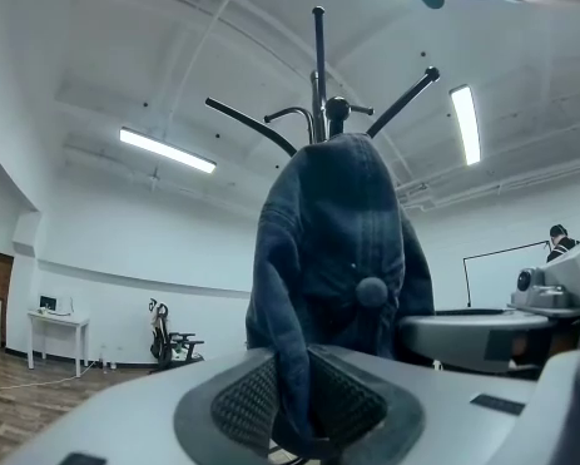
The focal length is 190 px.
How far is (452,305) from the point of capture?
2.394 metres

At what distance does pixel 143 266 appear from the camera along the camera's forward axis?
246.5cm

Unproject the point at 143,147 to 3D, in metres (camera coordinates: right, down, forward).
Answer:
(-1.658, -1.007, 1.774)

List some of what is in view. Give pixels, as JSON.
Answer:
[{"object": "fabric", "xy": [335, 232]}]

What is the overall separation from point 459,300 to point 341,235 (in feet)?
12.034

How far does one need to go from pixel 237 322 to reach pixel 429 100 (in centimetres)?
453.7

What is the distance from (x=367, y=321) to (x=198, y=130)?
295.0 centimetres

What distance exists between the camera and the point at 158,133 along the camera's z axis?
2.217 meters

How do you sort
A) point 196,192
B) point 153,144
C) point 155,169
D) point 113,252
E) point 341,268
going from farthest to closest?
point 196,192, point 155,169, point 113,252, point 153,144, point 341,268

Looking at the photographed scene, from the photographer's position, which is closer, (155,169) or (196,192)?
(155,169)

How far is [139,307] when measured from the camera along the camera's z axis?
227.4cm

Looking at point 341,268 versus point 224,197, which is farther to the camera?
point 224,197

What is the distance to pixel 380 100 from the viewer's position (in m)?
1.942

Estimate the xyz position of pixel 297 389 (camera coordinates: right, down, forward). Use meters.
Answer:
(0.004, 0.088, 0.086)

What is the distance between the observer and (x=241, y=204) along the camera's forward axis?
3.718 m

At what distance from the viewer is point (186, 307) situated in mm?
2738

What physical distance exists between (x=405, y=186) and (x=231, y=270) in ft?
10.943

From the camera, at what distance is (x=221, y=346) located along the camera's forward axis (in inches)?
114.19
